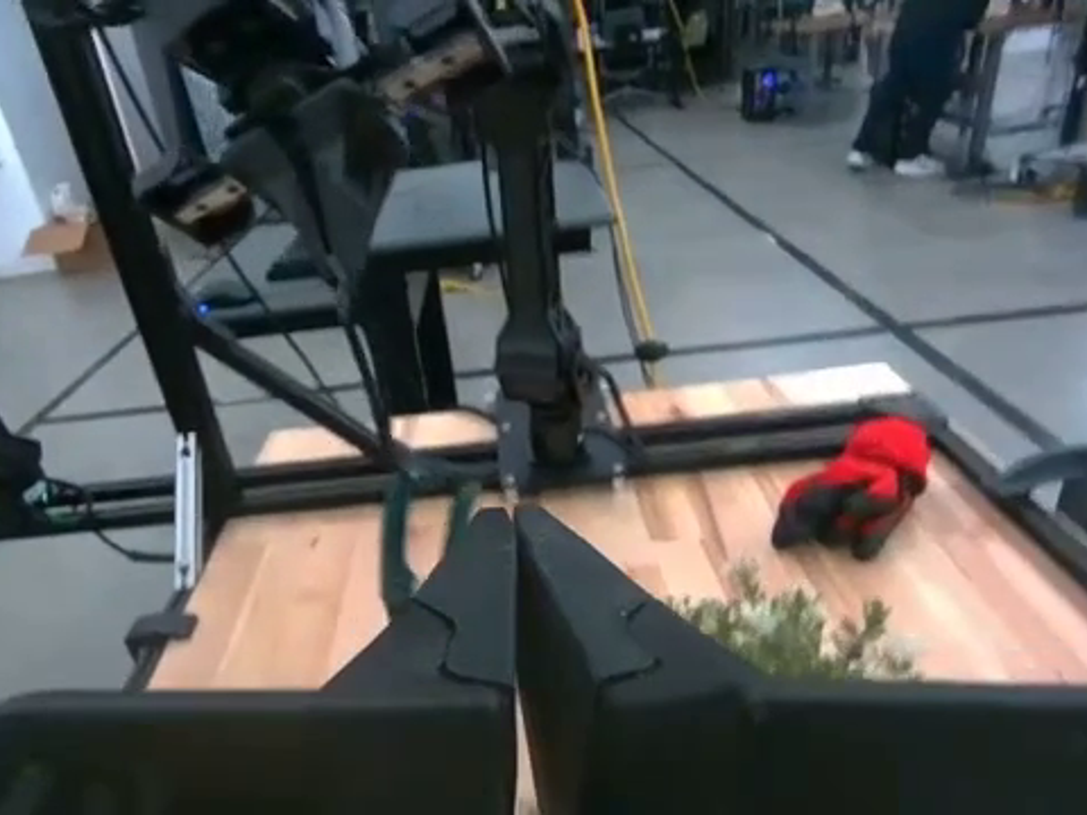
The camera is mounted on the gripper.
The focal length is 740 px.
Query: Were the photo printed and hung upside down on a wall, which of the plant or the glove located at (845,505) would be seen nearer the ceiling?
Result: the plant
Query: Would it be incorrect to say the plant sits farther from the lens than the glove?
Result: yes
